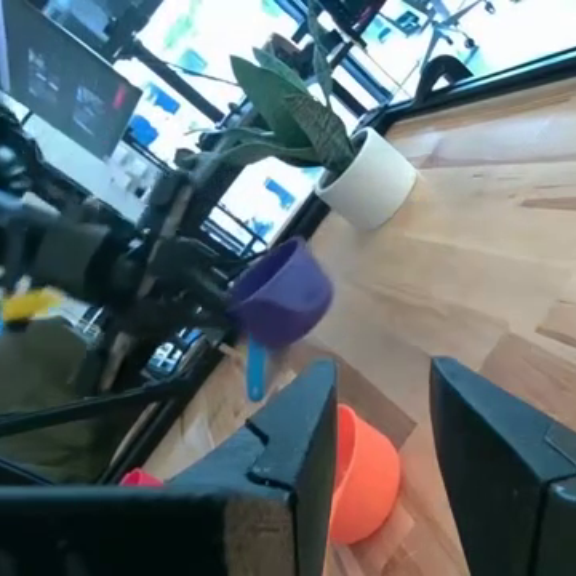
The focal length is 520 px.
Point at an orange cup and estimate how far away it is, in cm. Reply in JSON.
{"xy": [367, 485], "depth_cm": 30.0}
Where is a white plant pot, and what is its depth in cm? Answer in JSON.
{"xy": [367, 192], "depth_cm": 56.6}
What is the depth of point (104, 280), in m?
0.380
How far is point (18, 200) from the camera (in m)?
0.366
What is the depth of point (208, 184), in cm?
114.3
